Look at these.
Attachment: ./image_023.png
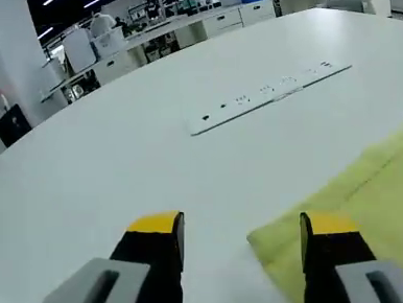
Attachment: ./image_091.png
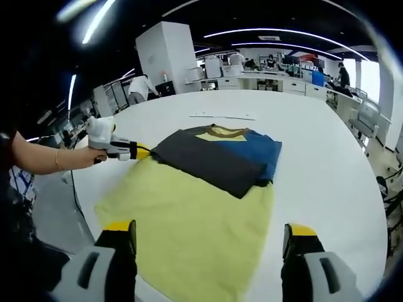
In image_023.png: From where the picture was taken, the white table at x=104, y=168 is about 0.329 meters away.
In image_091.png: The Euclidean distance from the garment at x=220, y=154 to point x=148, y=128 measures 0.441 meters.
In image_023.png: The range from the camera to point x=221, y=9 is 2.067 meters.
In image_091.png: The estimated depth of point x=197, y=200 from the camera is 0.227 meters.
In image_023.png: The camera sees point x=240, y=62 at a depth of 0.461 meters.
